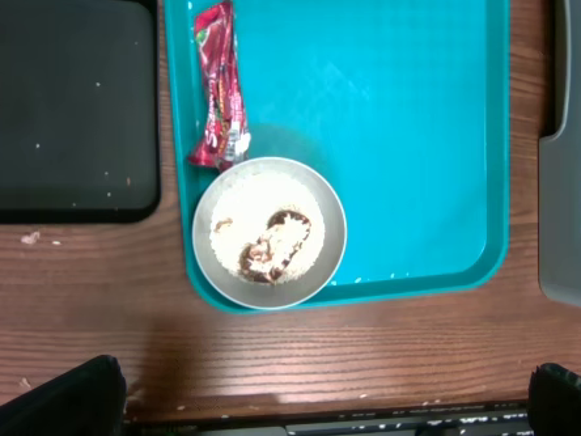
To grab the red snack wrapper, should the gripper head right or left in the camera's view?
left

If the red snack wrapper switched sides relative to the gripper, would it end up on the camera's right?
yes

